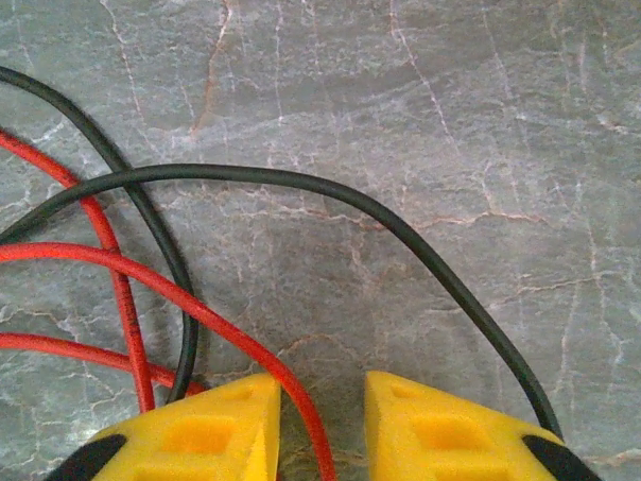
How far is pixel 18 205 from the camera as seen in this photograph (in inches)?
3.81

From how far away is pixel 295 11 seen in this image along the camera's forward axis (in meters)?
0.094

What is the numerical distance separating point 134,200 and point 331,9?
6.3cm

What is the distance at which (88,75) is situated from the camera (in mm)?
96

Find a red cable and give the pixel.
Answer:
[223, 328]

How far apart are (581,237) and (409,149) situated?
0.044 meters

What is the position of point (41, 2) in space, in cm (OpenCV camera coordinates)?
(-6.5, -5.6, 9.6)

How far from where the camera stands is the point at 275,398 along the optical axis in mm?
80

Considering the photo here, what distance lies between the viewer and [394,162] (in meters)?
0.094

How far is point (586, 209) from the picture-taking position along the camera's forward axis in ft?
0.304

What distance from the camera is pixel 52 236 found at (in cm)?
9.7

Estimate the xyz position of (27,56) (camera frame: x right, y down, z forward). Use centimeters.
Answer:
(-6.9, -4.3, 9.6)

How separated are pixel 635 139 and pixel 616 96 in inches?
0.42

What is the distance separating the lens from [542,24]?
0.303 ft

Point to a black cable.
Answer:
(403, 234)

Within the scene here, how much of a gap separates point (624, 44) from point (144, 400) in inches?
5.28
